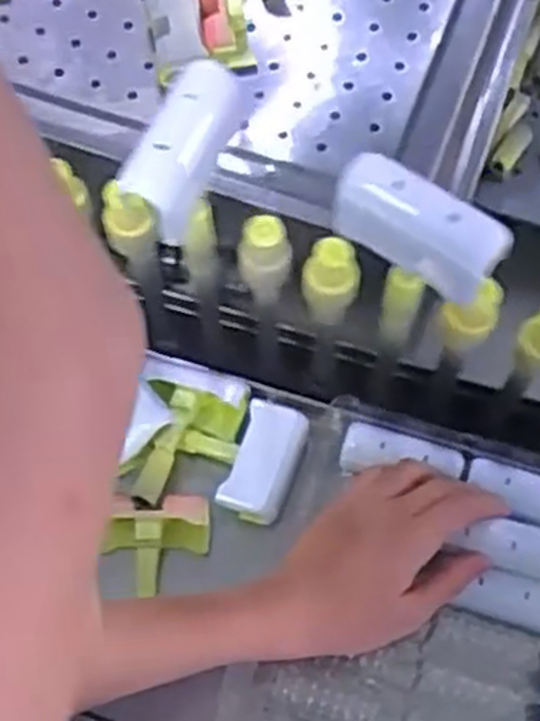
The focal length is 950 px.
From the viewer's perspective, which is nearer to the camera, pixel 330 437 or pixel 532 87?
pixel 330 437

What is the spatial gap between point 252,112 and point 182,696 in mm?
403

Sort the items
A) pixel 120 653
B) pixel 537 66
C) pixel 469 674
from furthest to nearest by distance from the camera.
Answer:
pixel 537 66 > pixel 469 674 > pixel 120 653

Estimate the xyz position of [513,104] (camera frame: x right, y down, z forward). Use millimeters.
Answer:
(183, -190, 743)

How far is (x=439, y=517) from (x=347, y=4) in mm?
400

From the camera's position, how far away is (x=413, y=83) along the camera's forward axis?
2.300 feet

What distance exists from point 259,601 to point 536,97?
46.1 centimetres

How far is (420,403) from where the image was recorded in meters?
0.668

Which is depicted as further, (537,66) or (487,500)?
(537,66)

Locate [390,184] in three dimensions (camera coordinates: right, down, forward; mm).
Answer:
(52, -74, 420)

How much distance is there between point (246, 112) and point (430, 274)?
30.1 cm

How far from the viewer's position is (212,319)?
2.244 ft

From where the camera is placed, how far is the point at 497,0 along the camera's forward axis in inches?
28.13

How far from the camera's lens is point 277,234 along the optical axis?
485mm

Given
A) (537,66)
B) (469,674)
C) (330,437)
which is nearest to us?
(469,674)

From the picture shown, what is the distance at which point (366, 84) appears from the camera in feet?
2.294

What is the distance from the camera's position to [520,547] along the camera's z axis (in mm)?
555

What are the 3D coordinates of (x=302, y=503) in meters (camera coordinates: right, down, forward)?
(0.022, 0.098, 0.642)

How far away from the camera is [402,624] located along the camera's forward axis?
0.531 meters

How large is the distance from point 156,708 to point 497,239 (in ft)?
1.158

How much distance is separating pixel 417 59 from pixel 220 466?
32.3 cm

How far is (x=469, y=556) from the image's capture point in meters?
0.555

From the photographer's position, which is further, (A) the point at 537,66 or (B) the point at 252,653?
(A) the point at 537,66
